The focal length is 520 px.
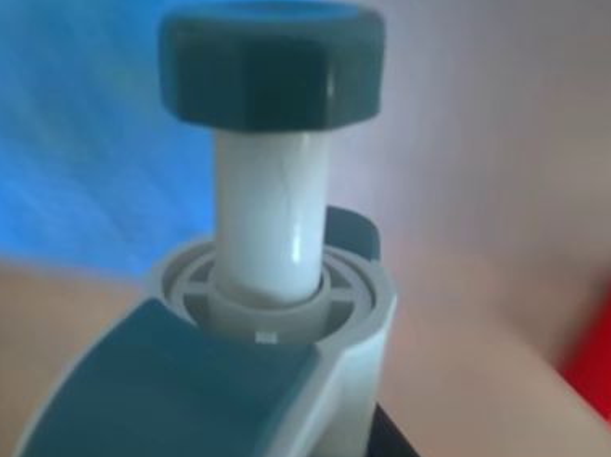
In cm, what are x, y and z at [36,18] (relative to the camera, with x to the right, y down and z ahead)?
(-13.0, -10.2, 23.7)

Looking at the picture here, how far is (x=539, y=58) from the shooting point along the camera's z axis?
0.307 meters

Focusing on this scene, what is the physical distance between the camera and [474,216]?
0.335 meters

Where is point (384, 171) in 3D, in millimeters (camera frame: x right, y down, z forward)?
(45, -33, 311)

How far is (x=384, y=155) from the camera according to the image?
0.307 meters

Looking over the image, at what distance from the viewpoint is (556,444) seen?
1.396ft

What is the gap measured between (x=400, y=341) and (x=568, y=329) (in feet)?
0.399

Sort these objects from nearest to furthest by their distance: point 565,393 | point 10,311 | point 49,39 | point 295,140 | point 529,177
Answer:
1. point 295,140
2. point 49,39
3. point 10,311
4. point 529,177
5. point 565,393

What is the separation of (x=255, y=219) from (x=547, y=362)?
38.4 cm

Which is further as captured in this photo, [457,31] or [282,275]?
[457,31]

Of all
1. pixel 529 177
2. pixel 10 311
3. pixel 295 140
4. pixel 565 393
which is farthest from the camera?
pixel 565 393

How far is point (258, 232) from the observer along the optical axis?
66mm

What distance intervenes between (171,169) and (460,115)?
16.6 centimetres

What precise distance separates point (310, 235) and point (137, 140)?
0.225 m

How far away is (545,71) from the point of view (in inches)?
12.24

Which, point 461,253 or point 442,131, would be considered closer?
point 442,131

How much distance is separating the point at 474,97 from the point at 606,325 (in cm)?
19.2

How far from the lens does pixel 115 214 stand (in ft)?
0.922

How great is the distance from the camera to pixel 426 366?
0.370 metres

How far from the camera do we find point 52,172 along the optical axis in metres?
0.265

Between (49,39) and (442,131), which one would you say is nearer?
(49,39)

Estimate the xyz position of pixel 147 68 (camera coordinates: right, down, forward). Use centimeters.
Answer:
(-8.0, -8.2, 25.7)
